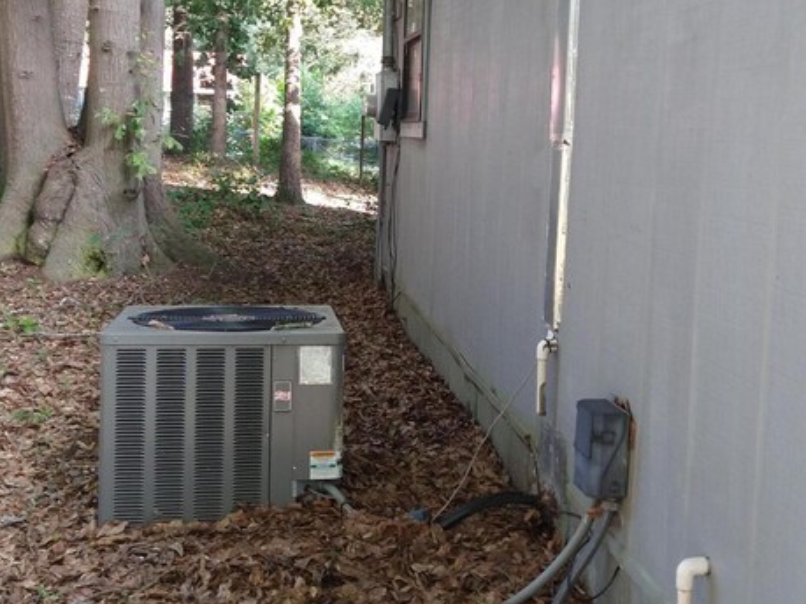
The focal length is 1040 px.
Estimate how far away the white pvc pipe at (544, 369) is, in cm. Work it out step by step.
Opposite edges: (551, 333), (538, 416)
True size ≈ 31.5 cm
Apparent size = √((551 − 538)² + (416 − 333)²) = 84 px
Distance = focal length × true size / apparent size = 1040 × 31.5 / 84 = 390.0 cm
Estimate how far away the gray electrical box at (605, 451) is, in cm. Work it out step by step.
Opposite edges: (604, 398), (599, 504)
True size ≈ 31.5 cm
Apparent size = √((604 − 599)² + (504 − 398)²) = 106 px
Distance = focal length × true size / apparent size = 1040 × 31.5 / 106 = 309.1 cm
